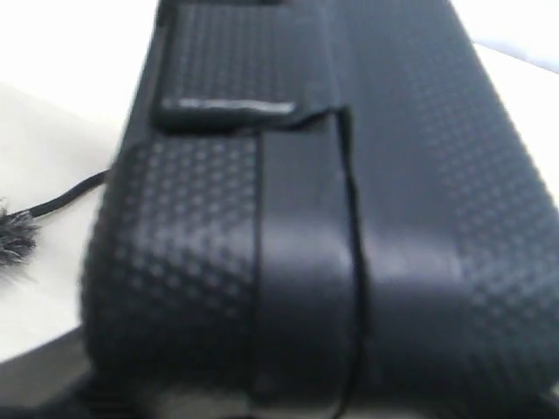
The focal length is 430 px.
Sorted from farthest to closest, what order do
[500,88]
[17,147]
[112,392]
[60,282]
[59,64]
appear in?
[500,88]
[59,64]
[17,147]
[60,282]
[112,392]

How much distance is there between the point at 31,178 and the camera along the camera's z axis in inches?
12.17

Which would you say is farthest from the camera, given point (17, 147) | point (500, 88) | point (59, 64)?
point (500, 88)

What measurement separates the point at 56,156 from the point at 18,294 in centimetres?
11.0

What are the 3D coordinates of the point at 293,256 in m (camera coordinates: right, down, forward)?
(0.002, 0.007, 0.047)

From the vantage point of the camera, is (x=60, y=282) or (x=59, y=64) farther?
(x=59, y=64)

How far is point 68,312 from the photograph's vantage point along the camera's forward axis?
0.840ft

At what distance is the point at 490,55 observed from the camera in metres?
0.52

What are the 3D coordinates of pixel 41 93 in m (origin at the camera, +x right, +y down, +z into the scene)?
(-0.198, -0.083, 0.363)

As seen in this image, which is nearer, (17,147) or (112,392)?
(112,392)

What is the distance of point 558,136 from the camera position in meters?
0.43

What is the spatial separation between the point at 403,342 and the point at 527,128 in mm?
461

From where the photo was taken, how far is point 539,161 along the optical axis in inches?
15.92

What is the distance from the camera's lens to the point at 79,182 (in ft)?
1.02

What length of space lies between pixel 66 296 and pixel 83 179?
9.1cm

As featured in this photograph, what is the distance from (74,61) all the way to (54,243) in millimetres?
194

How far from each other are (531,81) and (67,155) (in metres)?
0.48

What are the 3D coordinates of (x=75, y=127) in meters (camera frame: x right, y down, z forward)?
(-0.162, -0.052, 0.346)

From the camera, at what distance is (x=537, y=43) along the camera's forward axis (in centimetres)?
50.3

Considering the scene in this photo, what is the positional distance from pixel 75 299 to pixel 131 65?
23.3 cm

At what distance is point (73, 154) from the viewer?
1.077 ft

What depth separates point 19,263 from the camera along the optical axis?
10.61 inches
